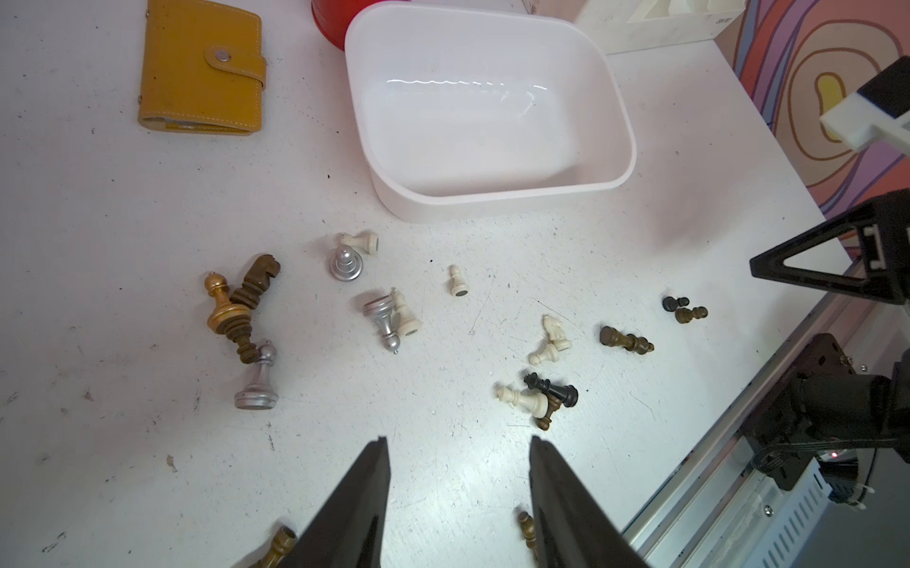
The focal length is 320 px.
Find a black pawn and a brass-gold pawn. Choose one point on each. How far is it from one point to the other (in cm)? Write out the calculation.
Black pawn: at (567, 393), depth ≈ 27.1 cm
Brass-gold pawn: at (229, 320), depth ≈ 21.0 cm
Difference in the image plane ≈ 25.3 cm
Depth difference = 27.1 - 21.0 = 6.1 cm
Straight-line distance = √(difference in the image plane² + depth difference²) = √(25.3² + 6.1²) = 26.0 cm
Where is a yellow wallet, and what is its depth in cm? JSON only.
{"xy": [204, 64], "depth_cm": 24.5}
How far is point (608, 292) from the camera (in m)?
0.325
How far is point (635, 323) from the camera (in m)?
0.326
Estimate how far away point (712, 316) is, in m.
0.358
